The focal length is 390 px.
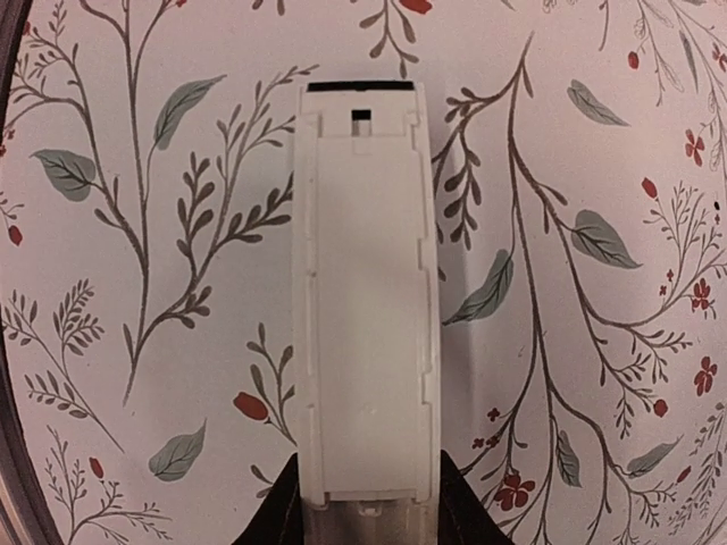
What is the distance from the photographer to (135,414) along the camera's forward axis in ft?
0.34

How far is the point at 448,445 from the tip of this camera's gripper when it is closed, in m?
0.03

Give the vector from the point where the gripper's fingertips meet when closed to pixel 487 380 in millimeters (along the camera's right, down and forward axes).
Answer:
(35, -20, 14)

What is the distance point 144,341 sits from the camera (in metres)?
0.10

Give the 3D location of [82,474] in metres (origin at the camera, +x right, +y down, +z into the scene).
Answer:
(-0.104, 0.075, 0.103)

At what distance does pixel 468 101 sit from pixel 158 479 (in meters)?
0.15

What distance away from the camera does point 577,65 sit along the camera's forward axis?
10.4 cm

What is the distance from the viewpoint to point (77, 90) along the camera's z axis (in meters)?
0.10

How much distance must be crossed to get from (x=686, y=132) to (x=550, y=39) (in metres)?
0.07

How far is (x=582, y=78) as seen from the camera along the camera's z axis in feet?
0.34

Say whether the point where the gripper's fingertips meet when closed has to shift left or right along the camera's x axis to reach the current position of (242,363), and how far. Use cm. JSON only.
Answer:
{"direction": "left", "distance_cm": 3.6}

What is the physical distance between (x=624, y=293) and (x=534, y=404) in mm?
48

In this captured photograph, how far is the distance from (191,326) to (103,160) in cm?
5.9

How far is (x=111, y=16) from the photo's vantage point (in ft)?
0.31

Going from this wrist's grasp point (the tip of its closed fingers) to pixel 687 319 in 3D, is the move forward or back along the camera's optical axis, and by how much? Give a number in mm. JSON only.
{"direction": "forward", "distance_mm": 18}

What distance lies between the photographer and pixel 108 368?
0.10 metres

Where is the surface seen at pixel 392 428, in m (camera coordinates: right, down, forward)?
(0.005, 0.032, 0.073)

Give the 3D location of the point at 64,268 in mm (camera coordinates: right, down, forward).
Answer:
(-97, 0, 99)

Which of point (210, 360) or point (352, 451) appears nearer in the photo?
point (352, 451)

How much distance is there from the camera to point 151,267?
10.1cm

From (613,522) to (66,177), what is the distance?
24.3 cm

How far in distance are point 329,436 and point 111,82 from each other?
0.12 meters

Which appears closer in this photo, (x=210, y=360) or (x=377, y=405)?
(x=377, y=405)

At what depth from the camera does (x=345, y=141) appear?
7.8 centimetres

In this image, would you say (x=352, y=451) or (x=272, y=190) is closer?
(x=352, y=451)
